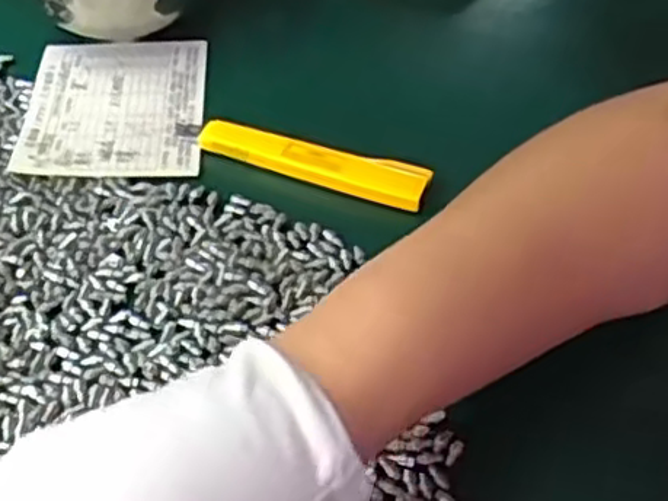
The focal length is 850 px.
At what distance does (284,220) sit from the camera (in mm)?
380

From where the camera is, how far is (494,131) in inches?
21.17

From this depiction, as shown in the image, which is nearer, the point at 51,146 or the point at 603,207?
the point at 603,207

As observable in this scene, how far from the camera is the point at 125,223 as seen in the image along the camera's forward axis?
0.381 metres

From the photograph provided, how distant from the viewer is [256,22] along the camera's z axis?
504 mm

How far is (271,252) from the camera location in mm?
369

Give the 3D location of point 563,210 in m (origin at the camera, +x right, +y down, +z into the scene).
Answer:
(0.080, -0.014, 0.299)

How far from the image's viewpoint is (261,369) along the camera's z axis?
0.695 ft

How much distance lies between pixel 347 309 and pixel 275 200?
0.189 m

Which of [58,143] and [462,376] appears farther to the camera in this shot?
[58,143]

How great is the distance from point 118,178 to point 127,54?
96mm

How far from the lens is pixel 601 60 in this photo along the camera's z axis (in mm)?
509

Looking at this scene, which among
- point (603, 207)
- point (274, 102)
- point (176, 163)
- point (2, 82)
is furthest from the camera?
point (274, 102)

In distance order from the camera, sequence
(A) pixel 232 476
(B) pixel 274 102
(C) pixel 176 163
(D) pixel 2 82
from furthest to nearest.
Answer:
1. (B) pixel 274 102
2. (D) pixel 2 82
3. (C) pixel 176 163
4. (A) pixel 232 476

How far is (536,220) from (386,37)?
0.243m

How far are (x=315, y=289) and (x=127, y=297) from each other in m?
0.080

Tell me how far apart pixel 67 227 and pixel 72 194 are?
22 mm

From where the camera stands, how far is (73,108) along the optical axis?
43.3cm

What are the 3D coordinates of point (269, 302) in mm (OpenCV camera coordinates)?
(-27, 21, 352)

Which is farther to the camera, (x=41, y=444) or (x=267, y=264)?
(x=267, y=264)

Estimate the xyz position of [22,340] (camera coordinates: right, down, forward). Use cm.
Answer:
(-12.7, 3.6, 34.2)

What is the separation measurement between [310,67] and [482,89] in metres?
0.105

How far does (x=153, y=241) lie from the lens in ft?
1.230
